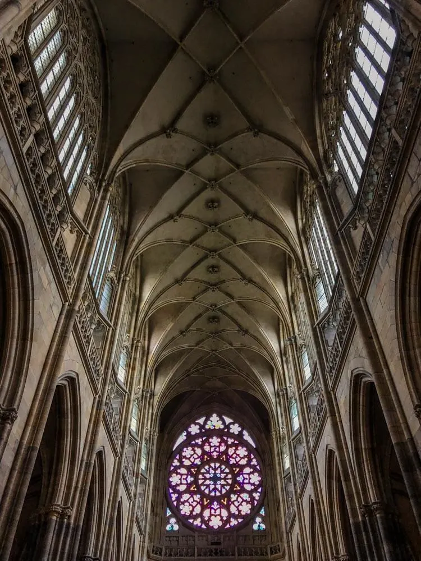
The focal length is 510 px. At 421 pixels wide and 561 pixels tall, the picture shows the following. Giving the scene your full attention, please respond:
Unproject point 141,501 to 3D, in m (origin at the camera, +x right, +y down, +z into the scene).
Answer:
(-2.95, 9.49, 22.05)

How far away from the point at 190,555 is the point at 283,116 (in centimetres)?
1924

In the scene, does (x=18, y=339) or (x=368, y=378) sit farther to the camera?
(x=368, y=378)

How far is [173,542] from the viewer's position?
24.0 meters

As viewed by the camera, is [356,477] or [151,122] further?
[151,122]

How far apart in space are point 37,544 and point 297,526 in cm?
1164

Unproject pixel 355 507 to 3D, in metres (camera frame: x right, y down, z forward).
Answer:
(3.32, 5.19, 11.77)

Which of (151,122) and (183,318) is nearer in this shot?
(151,122)

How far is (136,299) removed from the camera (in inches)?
893

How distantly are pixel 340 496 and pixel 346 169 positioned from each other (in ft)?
30.7

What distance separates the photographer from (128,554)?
18312mm

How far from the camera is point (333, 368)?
1438 centimetres

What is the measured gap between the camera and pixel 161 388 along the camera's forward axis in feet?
88.2

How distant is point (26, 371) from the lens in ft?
31.6

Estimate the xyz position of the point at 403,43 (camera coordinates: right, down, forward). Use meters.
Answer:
(3.87, -4.75, 10.31)

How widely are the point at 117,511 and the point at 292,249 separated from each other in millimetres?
11204

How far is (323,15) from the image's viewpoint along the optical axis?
1614 centimetres

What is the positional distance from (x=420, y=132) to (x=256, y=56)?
31.3 feet

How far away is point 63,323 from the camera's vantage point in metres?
11.8

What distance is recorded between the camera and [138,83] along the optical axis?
17562mm

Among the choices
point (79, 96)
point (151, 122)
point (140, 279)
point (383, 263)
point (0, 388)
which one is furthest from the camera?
point (140, 279)

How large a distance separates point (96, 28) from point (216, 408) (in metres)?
20.7

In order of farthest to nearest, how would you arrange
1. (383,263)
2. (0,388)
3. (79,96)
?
(79,96), (383,263), (0,388)
